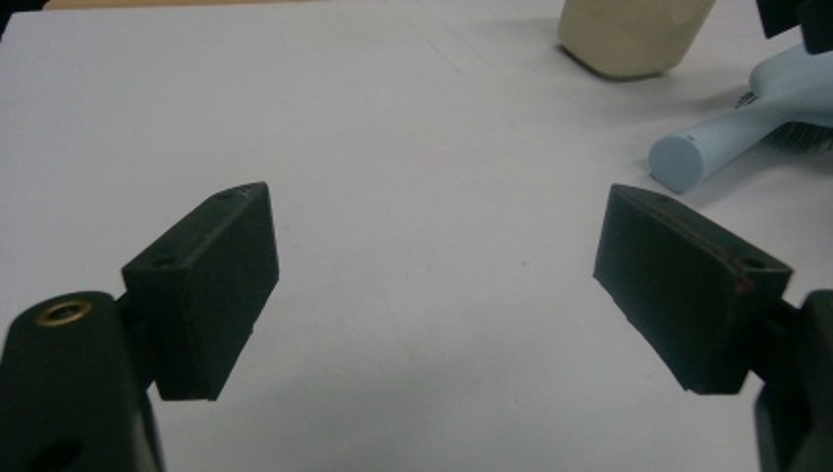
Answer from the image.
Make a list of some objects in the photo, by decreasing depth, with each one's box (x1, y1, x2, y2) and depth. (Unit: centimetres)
- beige cup: [558, 0, 715, 79], 29.6 cm
- light blue hairbrush: [648, 45, 833, 193], 25.4 cm

